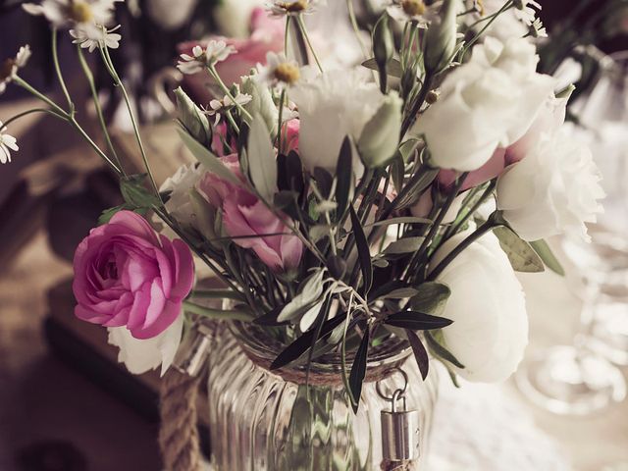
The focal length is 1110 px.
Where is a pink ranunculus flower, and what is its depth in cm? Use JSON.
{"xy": [131, 277], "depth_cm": 46.2}
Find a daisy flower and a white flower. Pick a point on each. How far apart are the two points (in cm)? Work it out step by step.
Daisy flower: pixel (204, 57), depth ≈ 46.0 cm
White flower: pixel (483, 309), depth ≈ 50.1 cm
Offset across the image ≈ 16.3 cm
Depth offset = 50.1 − 46.0 = 4.1 cm
Total distance = √(offset across the image² + depth offset²) = √(16.3² + 4.1²) = 16.8 cm
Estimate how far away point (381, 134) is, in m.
0.41
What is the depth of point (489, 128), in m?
0.42
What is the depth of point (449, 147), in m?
0.42
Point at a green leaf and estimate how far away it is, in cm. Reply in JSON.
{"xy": [362, 251], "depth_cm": 46.4}
